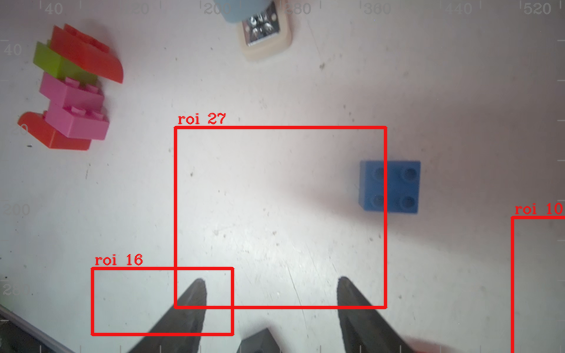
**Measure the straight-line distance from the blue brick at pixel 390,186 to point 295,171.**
67 mm

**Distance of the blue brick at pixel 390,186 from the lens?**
127 mm

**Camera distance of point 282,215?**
167 mm

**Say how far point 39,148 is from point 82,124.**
110 mm

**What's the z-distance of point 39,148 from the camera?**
232 mm

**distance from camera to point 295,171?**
162 mm

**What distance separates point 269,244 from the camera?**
172 mm

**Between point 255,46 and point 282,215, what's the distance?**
126 mm

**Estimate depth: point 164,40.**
182 mm

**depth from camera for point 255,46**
151 mm

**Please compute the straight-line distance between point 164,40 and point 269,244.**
197 mm

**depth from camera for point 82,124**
184 mm

